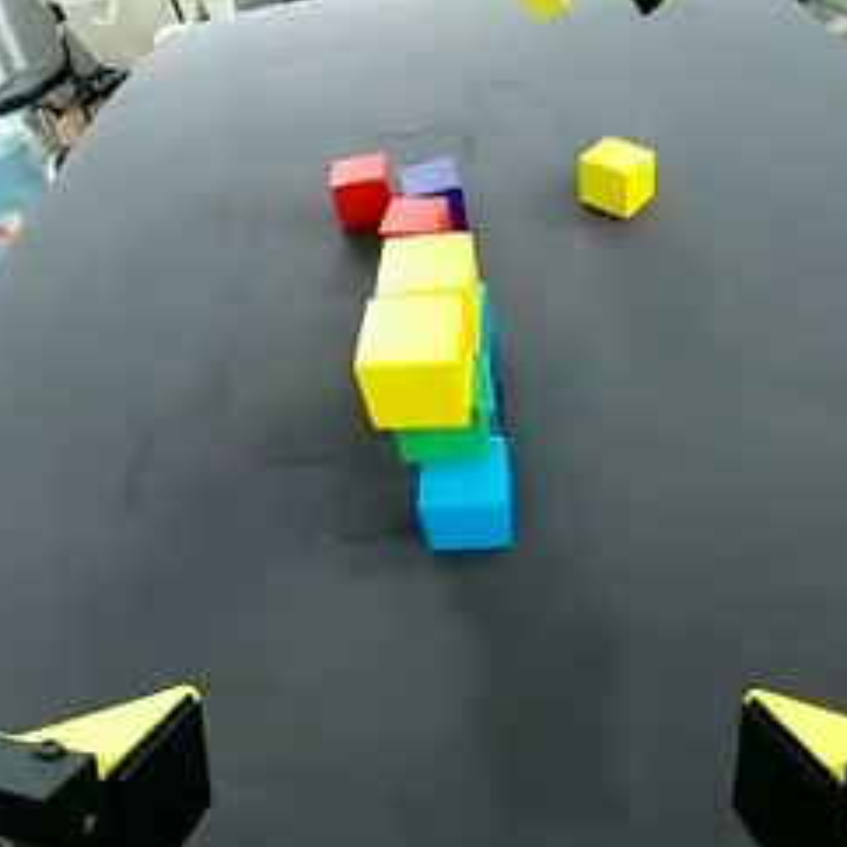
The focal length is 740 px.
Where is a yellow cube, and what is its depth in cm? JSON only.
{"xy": [414, 344], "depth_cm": 21.1}
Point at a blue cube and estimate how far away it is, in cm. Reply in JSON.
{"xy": [460, 495], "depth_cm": 24.8}
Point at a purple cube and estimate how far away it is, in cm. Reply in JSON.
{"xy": [421, 180], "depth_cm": 37.4}
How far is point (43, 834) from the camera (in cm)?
5.7
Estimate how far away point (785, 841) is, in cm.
8.2
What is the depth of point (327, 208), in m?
0.423
